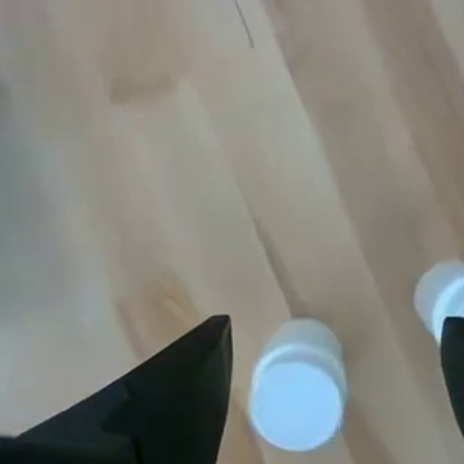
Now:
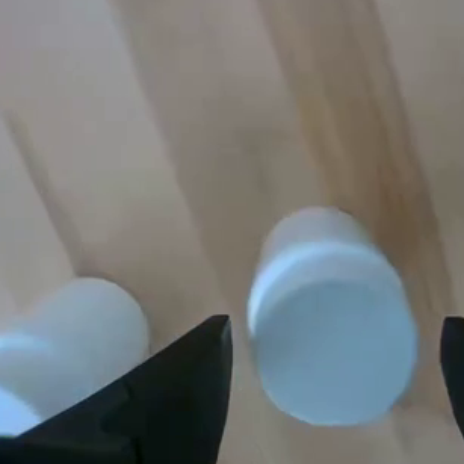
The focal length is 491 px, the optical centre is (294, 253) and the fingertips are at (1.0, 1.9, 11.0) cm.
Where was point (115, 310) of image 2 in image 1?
[318, 339]
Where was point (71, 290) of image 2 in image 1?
[289, 327]
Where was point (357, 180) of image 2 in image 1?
out of view
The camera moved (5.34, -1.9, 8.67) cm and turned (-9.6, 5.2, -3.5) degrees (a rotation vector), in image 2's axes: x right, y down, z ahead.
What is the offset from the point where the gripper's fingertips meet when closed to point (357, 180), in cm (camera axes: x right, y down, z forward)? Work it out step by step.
Match in image 1: out of view, so can't triangulate
Depth by eye ≈ 17.4 cm
Right of the camera = (x - centre x) × depth / focal length = (357 - 294) × 17.4 / 491 = 2.2 cm
Down from the camera = (y - centre y) × depth / focal length = (180 - 253) × 17.4 / 491 = -2.6 cm
Offset = (right, down, depth) - fingertips = (2.2, -2.6, 17.4) - (1.0, 1.9, 11.0) = (1.2, -4.5, 6.4) cm
Between the fingers? no
